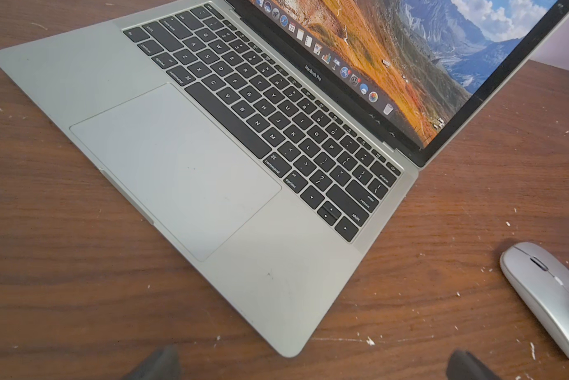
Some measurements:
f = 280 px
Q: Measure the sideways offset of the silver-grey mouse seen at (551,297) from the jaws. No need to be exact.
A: Right 23 cm
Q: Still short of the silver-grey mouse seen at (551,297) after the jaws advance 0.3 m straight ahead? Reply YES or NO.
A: NO
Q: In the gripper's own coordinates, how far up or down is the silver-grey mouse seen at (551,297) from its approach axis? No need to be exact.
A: Down 12 cm
